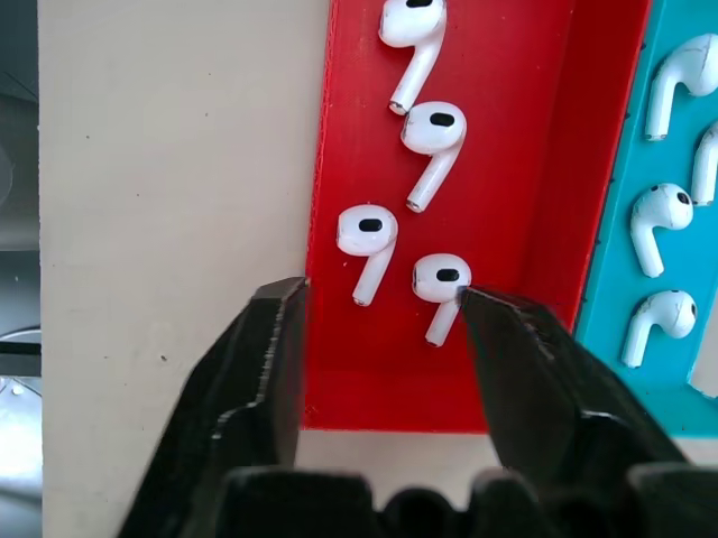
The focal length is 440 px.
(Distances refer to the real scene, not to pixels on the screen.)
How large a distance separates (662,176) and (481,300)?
3.55 inches

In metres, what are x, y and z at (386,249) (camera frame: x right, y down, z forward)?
(0.010, -0.006, 0.132)

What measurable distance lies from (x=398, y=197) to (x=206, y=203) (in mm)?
58

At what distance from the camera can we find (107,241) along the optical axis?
133mm

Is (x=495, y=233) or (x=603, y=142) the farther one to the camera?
(x=495, y=233)

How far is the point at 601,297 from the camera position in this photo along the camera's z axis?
0.149 meters

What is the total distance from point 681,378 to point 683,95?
98 millimetres

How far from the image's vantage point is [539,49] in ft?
0.427

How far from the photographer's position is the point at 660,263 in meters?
0.144

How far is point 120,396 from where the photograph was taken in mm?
143

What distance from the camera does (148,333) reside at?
0.459 ft

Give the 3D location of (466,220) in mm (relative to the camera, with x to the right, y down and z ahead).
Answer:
(35, -15, 139)

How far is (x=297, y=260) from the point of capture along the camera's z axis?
5.47 inches

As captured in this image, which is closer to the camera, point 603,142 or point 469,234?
point 603,142

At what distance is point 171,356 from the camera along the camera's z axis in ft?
0.467

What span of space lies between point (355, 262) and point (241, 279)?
0.117ft

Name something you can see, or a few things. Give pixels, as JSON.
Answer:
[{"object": "teal tray", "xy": [611, 281]}]
